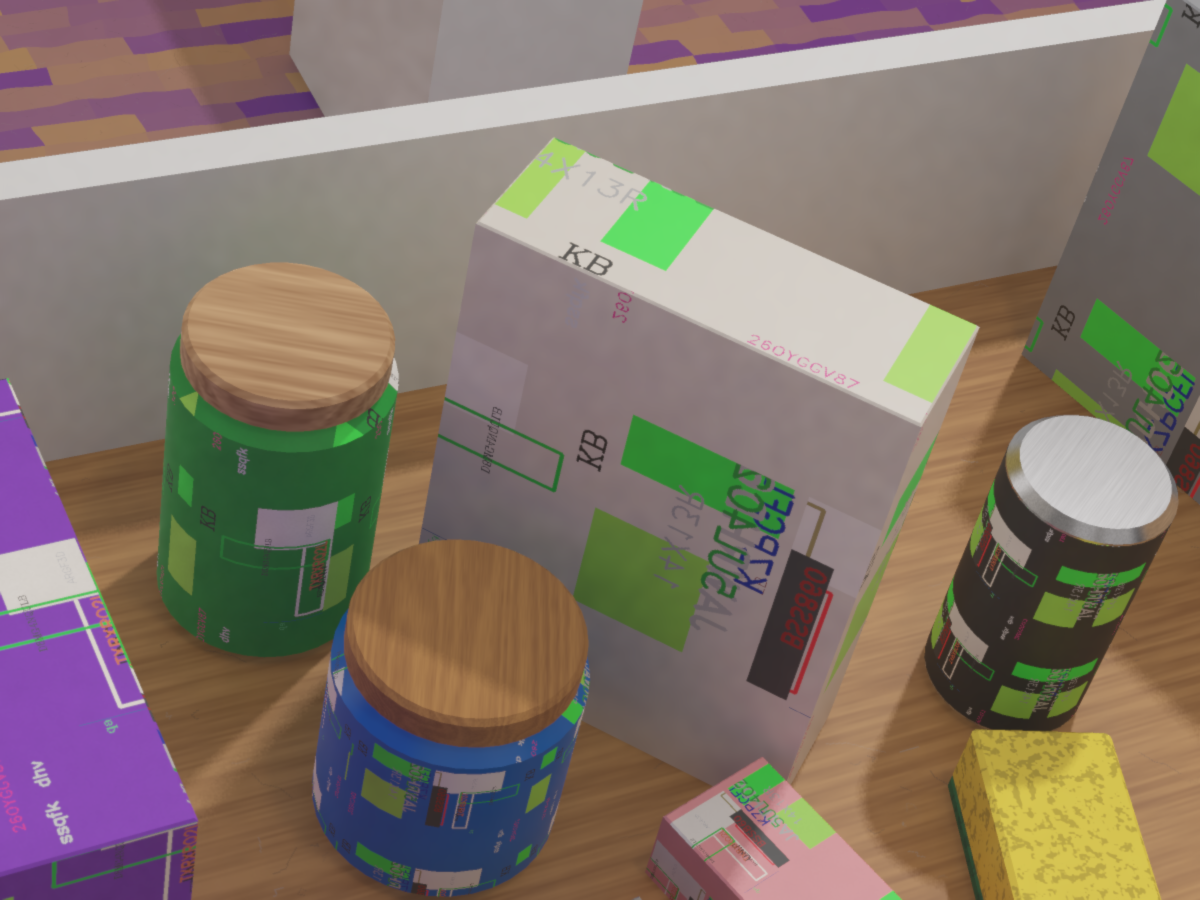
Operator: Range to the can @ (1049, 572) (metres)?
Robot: 0.876m
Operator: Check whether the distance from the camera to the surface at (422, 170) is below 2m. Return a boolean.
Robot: true
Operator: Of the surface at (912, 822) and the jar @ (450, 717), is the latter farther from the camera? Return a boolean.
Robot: false
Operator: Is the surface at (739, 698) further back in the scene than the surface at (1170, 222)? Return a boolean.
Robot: false
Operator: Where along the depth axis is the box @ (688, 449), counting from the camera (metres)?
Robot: 0.800m
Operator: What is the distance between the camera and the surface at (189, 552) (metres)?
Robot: 0.873m
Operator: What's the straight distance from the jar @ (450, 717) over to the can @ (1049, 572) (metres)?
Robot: 0.240m
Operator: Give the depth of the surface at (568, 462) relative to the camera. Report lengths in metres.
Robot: 0.830m
